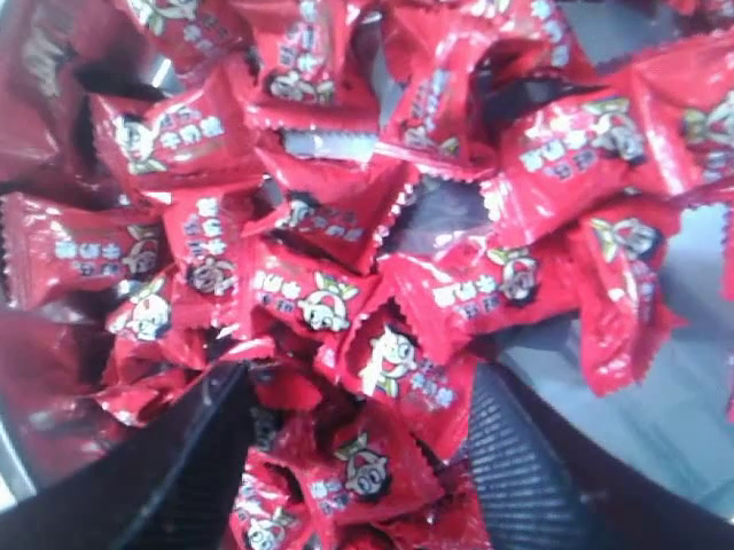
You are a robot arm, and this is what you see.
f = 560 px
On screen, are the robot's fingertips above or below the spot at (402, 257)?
below
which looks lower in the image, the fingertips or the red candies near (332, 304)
the fingertips
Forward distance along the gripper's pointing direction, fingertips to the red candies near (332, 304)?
0.016 meters
